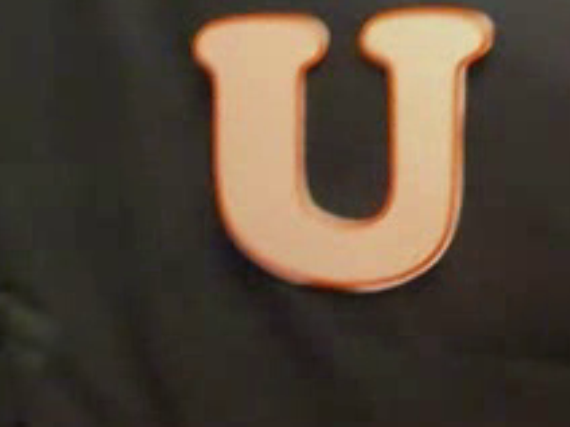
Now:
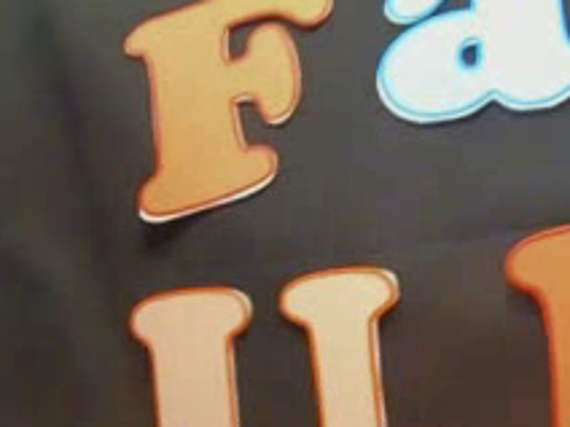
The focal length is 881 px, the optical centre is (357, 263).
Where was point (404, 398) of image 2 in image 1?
[485, 152]
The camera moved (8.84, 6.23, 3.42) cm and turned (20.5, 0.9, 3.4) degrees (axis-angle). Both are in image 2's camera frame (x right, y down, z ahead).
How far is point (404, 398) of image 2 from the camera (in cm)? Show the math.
In image 1: (485, 152)
Lens distortion: too large to triangulate
Estimated depth: about 89.2 cm
